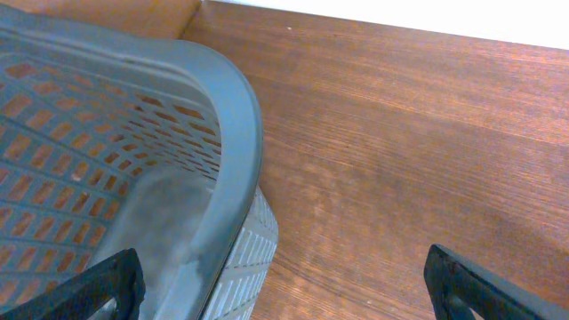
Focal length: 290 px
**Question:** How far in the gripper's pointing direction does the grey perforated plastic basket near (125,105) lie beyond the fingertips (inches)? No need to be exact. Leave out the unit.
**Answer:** 7

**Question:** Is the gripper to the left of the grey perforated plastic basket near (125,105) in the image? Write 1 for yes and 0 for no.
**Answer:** 0

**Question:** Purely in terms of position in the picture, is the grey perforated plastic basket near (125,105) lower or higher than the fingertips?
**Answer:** higher

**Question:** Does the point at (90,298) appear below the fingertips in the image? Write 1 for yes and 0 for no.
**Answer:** 1

